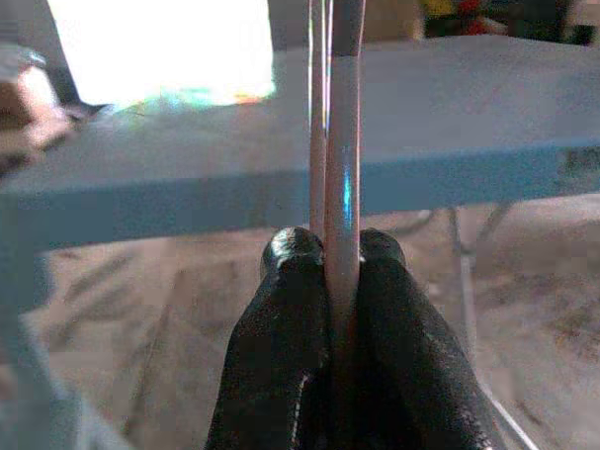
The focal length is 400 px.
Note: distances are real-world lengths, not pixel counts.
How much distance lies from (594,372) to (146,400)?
1.070 m

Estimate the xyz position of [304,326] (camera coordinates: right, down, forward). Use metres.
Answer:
(0.001, 0.016, 0.061)

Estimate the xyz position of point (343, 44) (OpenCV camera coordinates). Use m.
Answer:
(0.009, -0.036, 0.079)

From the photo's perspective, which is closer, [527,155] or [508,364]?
[527,155]

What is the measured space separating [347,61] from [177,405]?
101.8 cm

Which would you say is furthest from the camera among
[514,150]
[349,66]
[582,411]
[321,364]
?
[582,411]

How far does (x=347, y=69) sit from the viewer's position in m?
0.079

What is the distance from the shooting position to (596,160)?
0.255 m

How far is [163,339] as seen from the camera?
1.136m

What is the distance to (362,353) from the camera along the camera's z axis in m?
0.065

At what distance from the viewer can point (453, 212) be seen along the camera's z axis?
771 millimetres

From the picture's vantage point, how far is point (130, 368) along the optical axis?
3.456 feet

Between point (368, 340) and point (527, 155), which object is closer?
point (368, 340)

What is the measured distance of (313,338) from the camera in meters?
0.060

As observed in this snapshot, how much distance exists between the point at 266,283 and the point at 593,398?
1.116 m

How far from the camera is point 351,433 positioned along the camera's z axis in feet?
0.216

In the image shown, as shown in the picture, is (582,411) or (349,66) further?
(582,411)

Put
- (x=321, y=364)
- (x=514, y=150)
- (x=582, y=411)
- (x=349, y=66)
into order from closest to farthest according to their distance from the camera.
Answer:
(x=321, y=364), (x=349, y=66), (x=514, y=150), (x=582, y=411)

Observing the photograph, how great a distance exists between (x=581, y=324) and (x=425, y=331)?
1.277 m

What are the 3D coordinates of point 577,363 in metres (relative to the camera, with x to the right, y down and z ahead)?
(0.678, 0.338, 0.962)

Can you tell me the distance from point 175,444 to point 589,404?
0.911 metres

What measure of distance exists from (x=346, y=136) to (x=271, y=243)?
0.091ft

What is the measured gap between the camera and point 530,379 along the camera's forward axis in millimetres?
933
